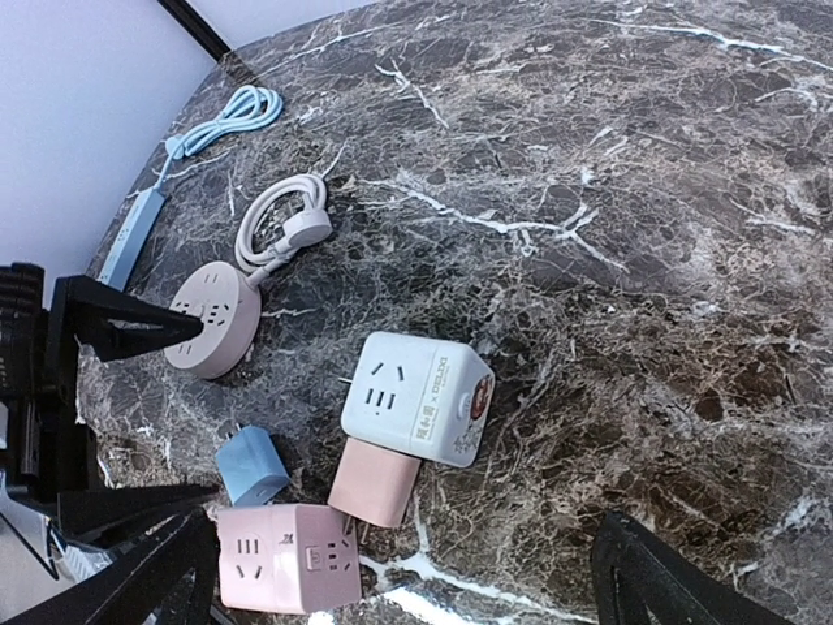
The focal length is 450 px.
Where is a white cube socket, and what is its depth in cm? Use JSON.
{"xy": [421, 391], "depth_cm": 20.4}
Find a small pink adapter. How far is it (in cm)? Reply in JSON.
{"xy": [288, 554], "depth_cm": 19.5}
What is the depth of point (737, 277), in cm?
20.7
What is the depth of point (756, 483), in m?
0.163
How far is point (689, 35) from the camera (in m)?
0.284
